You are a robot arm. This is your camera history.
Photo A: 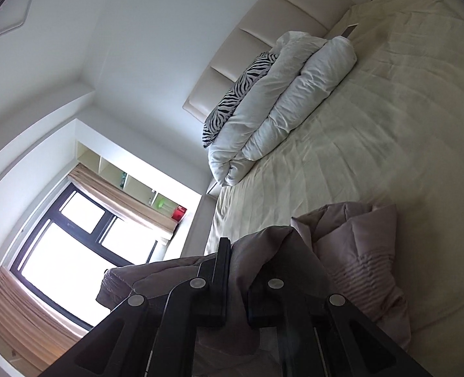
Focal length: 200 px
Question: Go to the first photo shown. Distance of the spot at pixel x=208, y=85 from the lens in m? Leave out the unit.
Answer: 1.61

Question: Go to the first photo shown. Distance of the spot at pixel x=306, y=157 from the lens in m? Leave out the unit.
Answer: 0.63

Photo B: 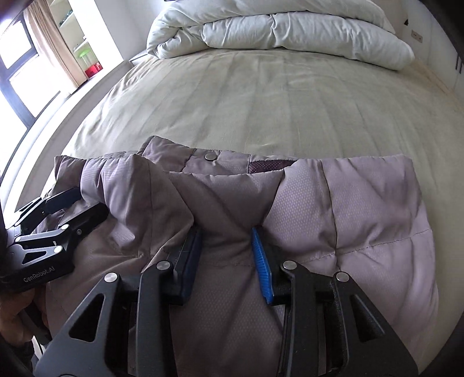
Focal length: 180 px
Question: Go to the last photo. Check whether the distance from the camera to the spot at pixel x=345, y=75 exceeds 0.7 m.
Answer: No.

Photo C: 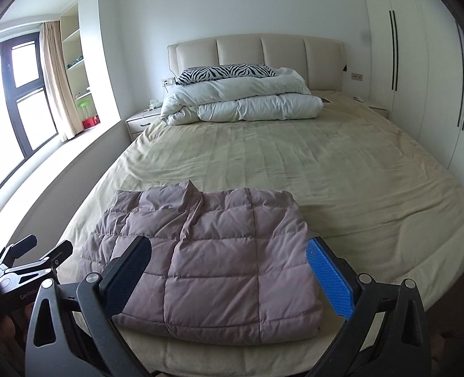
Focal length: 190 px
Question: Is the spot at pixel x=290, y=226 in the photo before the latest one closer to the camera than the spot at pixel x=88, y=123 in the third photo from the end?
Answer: Yes.

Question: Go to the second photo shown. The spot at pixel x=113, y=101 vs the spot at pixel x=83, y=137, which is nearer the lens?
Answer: spot at pixel x=83, y=137

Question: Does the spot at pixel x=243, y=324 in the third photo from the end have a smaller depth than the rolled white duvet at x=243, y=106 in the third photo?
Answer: Yes.

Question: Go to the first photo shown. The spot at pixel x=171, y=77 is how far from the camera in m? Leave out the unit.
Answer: 1.70

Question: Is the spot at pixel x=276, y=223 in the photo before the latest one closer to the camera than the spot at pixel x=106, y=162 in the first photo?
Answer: Yes.

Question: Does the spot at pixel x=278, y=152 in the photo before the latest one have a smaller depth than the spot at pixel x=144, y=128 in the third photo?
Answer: Yes.

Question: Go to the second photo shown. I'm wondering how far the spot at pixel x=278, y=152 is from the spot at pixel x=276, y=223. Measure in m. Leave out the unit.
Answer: 0.12

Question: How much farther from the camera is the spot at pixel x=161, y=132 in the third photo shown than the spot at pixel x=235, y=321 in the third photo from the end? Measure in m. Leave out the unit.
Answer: 0.87

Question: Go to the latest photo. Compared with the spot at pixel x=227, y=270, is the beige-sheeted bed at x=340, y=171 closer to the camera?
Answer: No.

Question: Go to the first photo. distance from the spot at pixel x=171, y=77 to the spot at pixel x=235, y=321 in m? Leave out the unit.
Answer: 2.08

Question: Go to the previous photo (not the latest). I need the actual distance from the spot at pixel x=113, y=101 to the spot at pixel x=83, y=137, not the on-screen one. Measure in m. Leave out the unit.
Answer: 0.15

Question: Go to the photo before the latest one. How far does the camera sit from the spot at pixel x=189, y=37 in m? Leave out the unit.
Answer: 0.45

